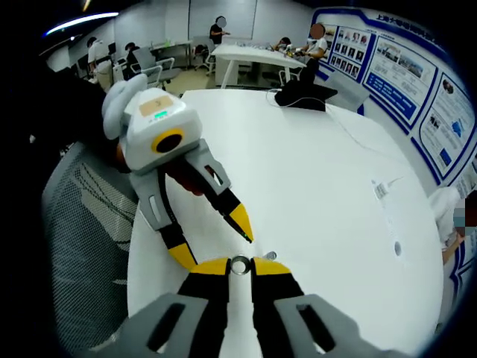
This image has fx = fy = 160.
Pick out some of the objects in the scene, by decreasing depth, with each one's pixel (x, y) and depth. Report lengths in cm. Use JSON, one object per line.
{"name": "gray office chair", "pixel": [282, 73], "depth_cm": 161.8}
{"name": "gray office chair", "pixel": [159, 72], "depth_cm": 133.3}
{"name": "white desk", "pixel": [232, 53], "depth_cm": 129.4}
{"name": "small metal bolt", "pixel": [272, 256], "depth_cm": 17.0}

